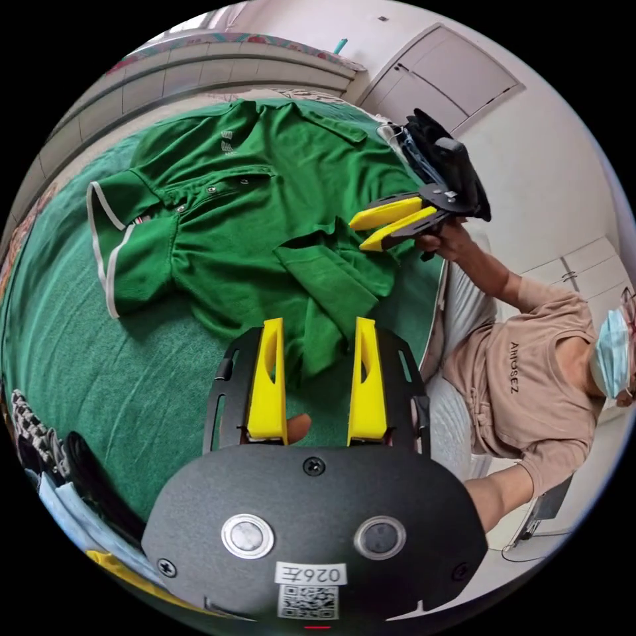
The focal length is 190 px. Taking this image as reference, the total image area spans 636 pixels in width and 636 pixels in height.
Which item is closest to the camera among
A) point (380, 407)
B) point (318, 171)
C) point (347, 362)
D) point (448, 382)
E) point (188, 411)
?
point (380, 407)

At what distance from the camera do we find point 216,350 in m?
0.185

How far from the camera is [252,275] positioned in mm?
203

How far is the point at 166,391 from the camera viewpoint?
0.153 metres

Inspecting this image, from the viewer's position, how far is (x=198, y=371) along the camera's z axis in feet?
0.564

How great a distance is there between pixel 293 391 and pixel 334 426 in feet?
0.242

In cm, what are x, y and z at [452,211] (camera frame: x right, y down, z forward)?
(17.2, -14.5, 18.0)

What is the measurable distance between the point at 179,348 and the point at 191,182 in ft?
0.812

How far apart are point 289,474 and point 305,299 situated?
7.74 inches

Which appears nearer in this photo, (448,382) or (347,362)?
(347,362)

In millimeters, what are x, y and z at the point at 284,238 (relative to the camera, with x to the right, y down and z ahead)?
(-49, -117, 241)

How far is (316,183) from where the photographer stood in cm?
31.0

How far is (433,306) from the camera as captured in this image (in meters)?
0.366

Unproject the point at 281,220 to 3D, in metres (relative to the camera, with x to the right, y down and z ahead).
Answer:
(-0.056, -0.151, 0.246)

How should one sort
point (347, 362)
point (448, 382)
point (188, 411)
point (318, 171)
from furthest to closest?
point (448, 382)
point (318, 171)
point (347, 362)
point (188, 411)

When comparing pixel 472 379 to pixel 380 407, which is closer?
pixel 380 407

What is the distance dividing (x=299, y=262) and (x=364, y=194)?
29.9 centimetres

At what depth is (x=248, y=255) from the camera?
0.696 feet

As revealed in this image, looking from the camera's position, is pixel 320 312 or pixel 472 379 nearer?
pixel 320 312

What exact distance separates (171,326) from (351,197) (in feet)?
1.296

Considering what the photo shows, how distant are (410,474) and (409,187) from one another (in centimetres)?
71.0

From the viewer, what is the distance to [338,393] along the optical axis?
0.766ft

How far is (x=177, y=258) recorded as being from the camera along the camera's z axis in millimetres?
165
